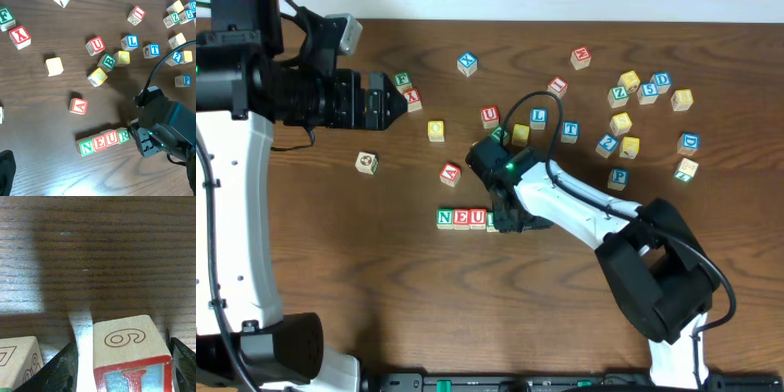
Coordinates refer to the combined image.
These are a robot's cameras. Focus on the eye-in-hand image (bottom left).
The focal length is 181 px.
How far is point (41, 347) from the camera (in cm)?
9.4
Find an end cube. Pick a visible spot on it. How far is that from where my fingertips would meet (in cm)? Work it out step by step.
Where the fingertips would meet: pixel (118, 357), depth ≈ 9.5 cm
End cube: pixel (129, 339), depth ≈ 7.9 cm
Ahead = object depth - fingertip depth = 7.9 - 9.5 = -1.6 cm
Right of the fingertips ≈ 0.5 cm
Down from the fingertips ≈ -1.4 cm
Total distance = √(ahead² + right² + down²) = √((-1.6)² + 0.5² + (-1.4)²) = 2.2 cm
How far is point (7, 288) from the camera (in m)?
0.080
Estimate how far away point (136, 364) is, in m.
0.068
